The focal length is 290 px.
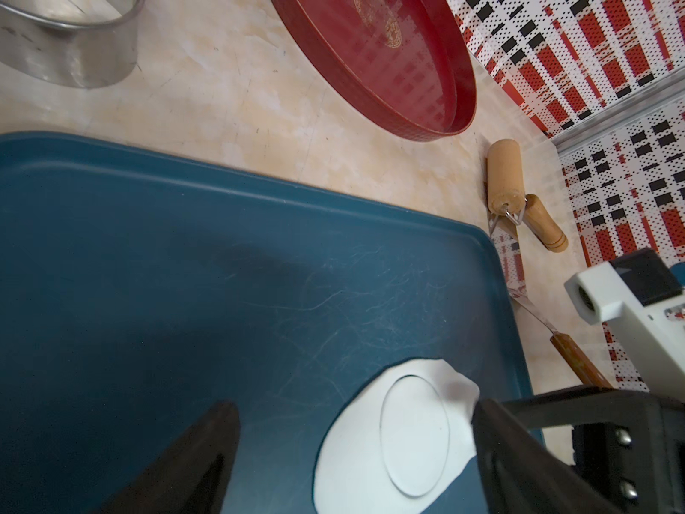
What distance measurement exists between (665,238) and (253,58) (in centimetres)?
72.8

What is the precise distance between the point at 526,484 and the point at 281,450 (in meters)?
0.11

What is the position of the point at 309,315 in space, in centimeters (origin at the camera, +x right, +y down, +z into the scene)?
(-1.9, 3.2, 17.0)

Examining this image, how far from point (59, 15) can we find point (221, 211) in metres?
0.11

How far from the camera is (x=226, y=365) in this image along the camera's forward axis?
139 millimetres

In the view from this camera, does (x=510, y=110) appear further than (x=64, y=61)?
Yes

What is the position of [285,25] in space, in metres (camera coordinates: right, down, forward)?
(-0.045, -0.173, 0.229)

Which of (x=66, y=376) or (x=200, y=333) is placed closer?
(x=66, y=376)

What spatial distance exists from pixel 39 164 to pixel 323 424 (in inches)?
6.64

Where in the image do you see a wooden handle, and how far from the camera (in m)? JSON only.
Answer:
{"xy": [577, 360], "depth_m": 0.265}

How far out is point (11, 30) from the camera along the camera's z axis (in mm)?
112

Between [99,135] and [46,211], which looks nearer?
[46,211]

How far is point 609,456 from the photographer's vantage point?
14.9 centimetres

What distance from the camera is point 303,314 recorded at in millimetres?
168

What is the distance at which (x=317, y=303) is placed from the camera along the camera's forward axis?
6.89 inches

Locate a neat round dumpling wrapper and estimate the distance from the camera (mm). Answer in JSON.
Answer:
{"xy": [414, 436], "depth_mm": 186}

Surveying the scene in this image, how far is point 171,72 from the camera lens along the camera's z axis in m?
0.17

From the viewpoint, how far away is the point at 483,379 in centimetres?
24.8

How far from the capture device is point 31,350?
0.11 meters
